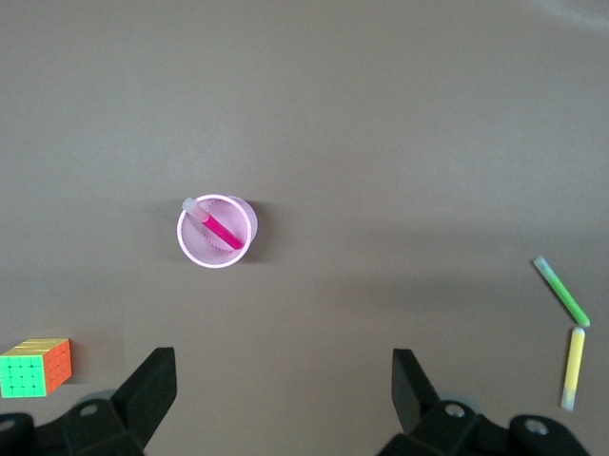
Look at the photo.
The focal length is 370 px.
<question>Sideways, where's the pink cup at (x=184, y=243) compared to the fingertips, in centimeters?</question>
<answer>14.2 cm left</answer>
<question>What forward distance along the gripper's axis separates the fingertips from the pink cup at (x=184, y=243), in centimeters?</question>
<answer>29.2 cm</answer>
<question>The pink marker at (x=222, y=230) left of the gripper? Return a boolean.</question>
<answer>True</answer>
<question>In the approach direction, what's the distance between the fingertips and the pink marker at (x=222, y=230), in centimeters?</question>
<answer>32.6 cm</answer>
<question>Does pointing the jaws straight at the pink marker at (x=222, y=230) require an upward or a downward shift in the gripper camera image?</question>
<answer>Up</answer>
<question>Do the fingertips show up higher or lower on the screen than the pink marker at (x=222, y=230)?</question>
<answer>Lower</answer>
